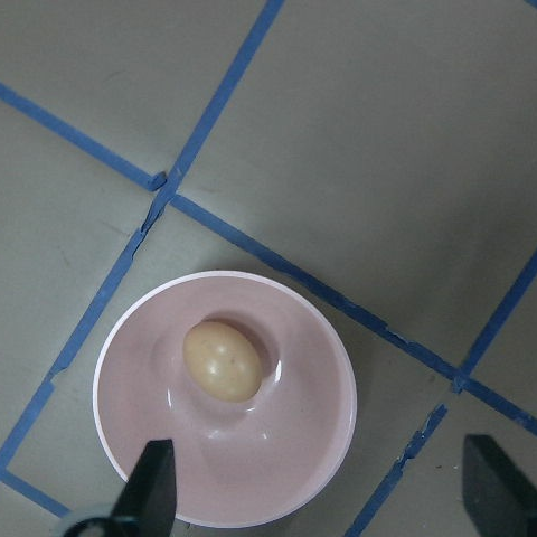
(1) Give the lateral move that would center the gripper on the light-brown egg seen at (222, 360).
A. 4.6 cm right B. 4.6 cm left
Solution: B.
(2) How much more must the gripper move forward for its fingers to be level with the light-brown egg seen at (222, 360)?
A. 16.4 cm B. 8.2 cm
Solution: A.
